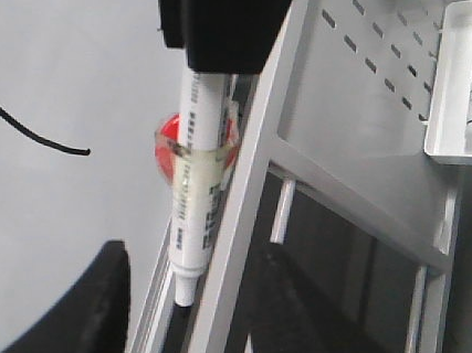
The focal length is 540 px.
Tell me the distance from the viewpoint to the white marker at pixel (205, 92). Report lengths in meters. 0.150 m, roughly.
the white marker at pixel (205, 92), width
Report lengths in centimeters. Around 1.4 cm, I'd say.
